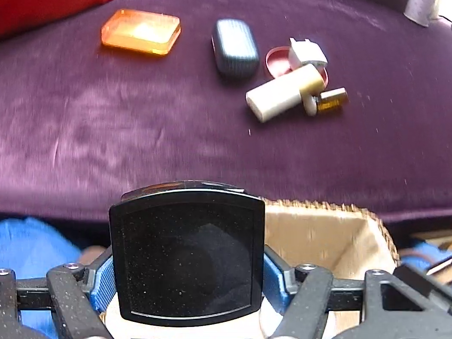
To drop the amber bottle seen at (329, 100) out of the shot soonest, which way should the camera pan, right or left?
left
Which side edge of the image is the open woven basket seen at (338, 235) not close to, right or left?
left
